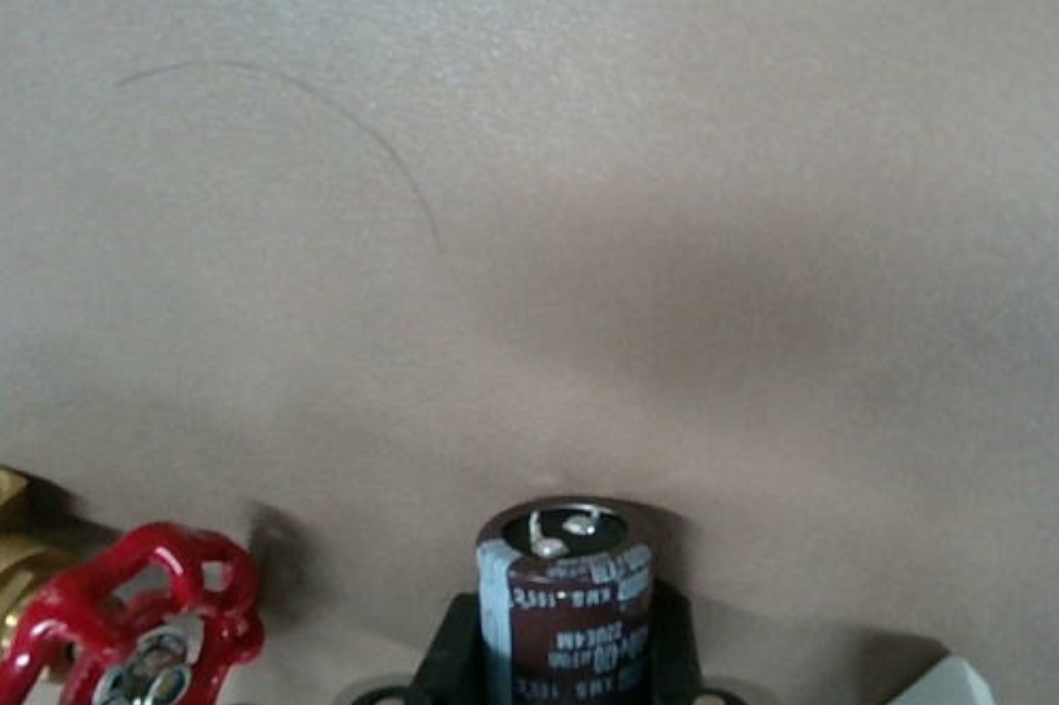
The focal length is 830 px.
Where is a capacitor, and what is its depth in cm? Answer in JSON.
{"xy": [565, 657], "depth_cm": 13.1}
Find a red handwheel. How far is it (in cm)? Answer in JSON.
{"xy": [116, 663], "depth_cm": 12.8}
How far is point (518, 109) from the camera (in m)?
0.139
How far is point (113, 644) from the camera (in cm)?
12.7
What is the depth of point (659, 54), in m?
0.135
